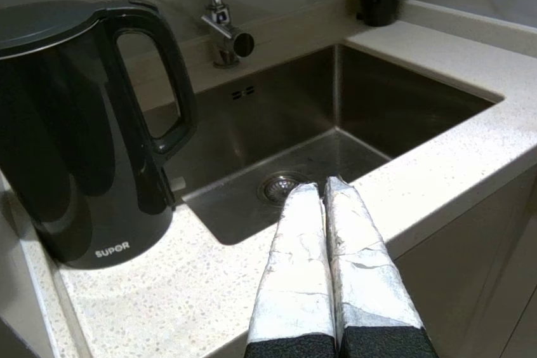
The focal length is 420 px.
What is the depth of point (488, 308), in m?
0.91
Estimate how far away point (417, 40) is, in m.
0.85
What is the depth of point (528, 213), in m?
0.72
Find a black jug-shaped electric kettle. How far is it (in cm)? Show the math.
Pixel: (61, 130)
Endpoints: (1, 170), (176, 42)
Size in pixels = √((176 - 1)² + (170 - 42)²) = 217 px
True size ≈ 19.3 cm
Depth = focal length · true size / size in pixels = 420 · 19.3 / 217 = 37.4 cm
